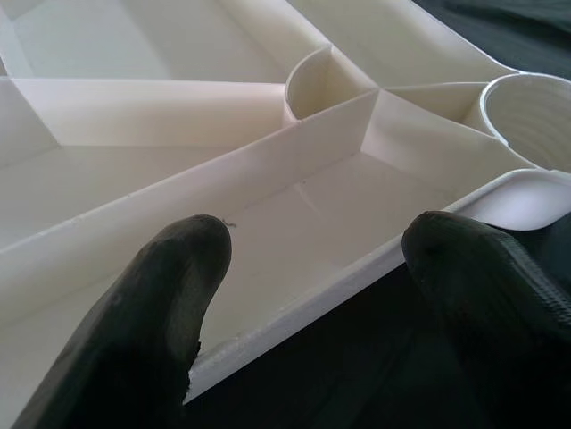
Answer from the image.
Can you tell me whether the spot at (417, 186) or the spot at (324, 45) is closer to the camera? Reply in plain English.
Answer:
Of the spot at (417, 186) and the spot at (324, 45), the shallower in depth is the spot at (417, 186).
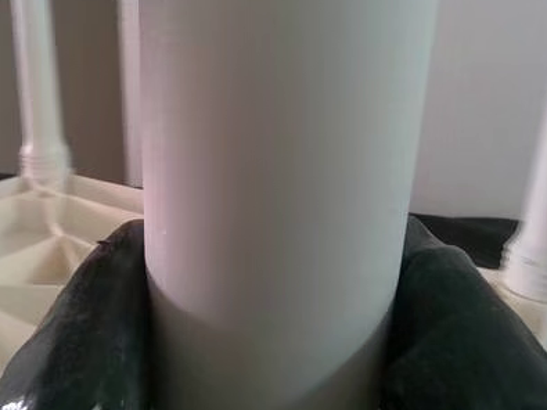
Can you tell me whether the spot at (370, 175) or the spot at (40, 197) is closer to the camera? Reply in plain English.
Answer:
Of the spot at (370, 175) and the spot at (40, 197), the shallower in depth is the spot at (370, 175).
